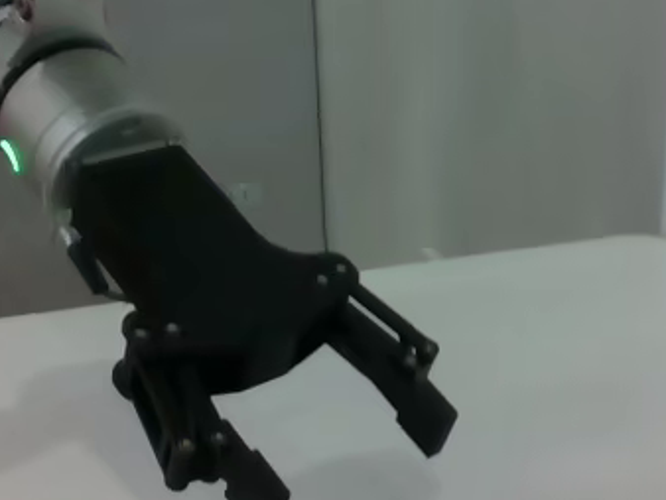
The 3D distance between point (454, 250) and point (513, 280) comes to 78.8 cm.
The 3D distance between point (363, 485) and point (239, 270) comes to 17.7 cm.
The 3D distance between point (188, 99) and point (546, 119) comes to 75.9 cm.
From the viewpoint of this photo, point (239, 270) is 40.0 cm away.
From the look of it, point (513, 280) is 76.3 cm from the camera.
Relative to the camera, point (363, 485) sits at a depth of 54.0 cm.
Measured from the camera, point (188, 99) is 187.2 cm away.
For point (456, 467) versus point (454, 250), closer to the camera is point (456, 467).
